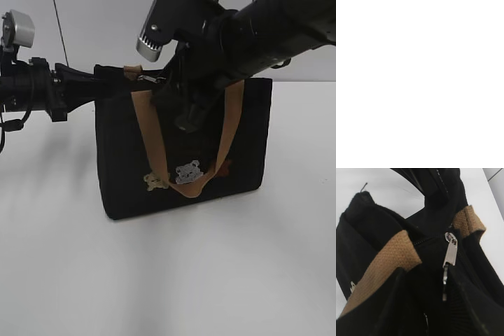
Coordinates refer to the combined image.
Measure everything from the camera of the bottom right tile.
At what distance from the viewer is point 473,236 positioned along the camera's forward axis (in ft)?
0.456

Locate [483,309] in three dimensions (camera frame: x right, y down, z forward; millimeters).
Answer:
(26, 23, 71)

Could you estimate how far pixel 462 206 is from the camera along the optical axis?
0.151 m

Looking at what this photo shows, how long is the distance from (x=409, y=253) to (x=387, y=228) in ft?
0.093

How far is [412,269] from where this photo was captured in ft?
0.360

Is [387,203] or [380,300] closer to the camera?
[380,300]

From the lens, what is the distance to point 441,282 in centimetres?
11.5

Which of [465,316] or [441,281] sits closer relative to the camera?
[465,316]

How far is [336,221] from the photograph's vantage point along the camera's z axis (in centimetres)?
29.7

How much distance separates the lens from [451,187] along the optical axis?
15.1cm

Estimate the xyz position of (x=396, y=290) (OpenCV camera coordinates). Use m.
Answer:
(-0.012, 0.019, 0.089)

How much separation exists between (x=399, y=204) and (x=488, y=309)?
0.304 metres

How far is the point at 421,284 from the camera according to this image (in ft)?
0.374

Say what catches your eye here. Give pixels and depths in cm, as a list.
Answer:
- zipper (431, 238): 11.8 cm

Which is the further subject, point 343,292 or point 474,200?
point 474,200

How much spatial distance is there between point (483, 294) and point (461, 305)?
12 millimetres

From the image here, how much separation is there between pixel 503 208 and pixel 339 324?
19.10 inches

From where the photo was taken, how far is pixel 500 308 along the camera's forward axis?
2.87 inches
